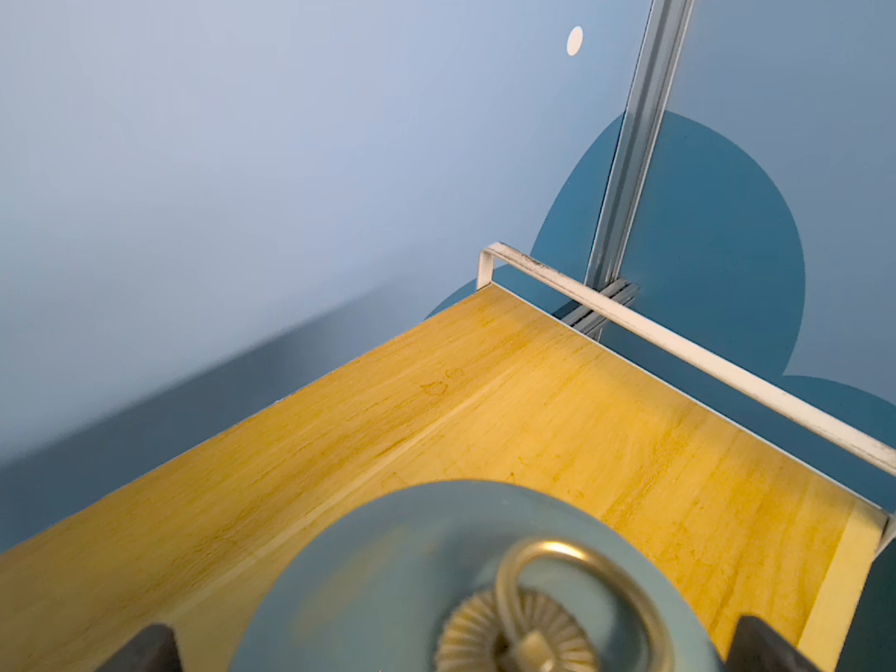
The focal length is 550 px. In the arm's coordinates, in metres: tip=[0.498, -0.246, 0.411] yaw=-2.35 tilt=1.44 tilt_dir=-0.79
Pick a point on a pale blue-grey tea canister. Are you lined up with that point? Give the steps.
Pale blue-grey tea canister: at (356, 633)
Spot straight below the gripper: (452, 629)
Gap right in the image ≈ -0.016 m
Gap up in the image ≈ -0.008 m
Image right, in the arm's axes = (cos(yaw), sin(yaw)) = (cos(-2.35), sin(-2.35)) = (-0.703, -0.711)
Image up, in the arm's axes = (-sin(yaw), cos(yaw)) = (0.711, -0.703)
Move = gap right * image right + gap up * image up = -0.016 * (-0.703, -0.711) + (-0.008) * (0.711, -0.703) = (0.006, 0.017) m
Goal = tip + move = (0.498, -0.246) + (0.006, 0.017) = (0.504, -0.229) m
Distance to move = sqrt(0.006^2 + 0.017^2) = 0.018 m
Lined up (within 0.02 m)? 0.018 < 0.02, so yes
